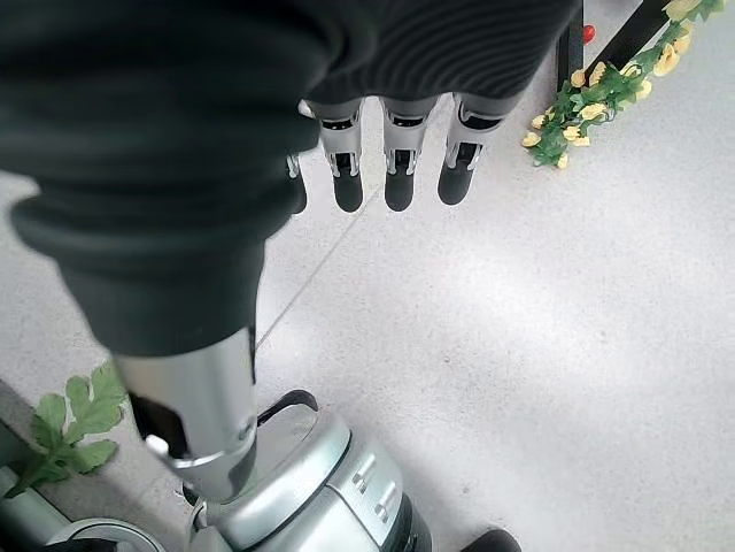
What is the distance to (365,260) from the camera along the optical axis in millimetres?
522

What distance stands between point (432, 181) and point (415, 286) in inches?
6.62

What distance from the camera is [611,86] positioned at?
1.523 ft

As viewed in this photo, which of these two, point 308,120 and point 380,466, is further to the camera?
point 380,466

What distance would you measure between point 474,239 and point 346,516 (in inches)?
17.35

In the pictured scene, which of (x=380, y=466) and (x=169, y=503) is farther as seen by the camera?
(x=169, y=503)

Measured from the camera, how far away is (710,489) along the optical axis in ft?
1.601

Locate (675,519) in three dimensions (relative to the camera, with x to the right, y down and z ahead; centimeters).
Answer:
(43.4, 30.0, 47.8)

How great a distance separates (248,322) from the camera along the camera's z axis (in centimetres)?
7.1

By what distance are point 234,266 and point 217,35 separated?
0.032m

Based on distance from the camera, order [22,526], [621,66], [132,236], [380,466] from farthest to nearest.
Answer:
1. [621,66]
2. [22,526]
3. [380,466]
4. [132,236]

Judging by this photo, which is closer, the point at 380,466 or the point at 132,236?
the point at 132,236

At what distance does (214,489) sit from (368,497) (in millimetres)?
131

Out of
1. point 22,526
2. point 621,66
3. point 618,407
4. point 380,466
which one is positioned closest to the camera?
point 380,466

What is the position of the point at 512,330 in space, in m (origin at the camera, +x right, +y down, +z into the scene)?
(0.230, 0.051, 0.515)

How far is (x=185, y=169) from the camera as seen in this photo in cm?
4.8

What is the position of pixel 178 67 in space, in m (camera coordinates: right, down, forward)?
(-0.020, -0.027, 0.042)

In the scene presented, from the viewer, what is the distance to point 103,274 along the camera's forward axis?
0.053 metres

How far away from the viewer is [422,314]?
20.15 inches

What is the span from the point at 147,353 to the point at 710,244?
2.547ft

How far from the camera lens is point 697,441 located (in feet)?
1.639

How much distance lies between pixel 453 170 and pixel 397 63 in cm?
9.3

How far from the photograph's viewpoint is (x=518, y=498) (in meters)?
0.472
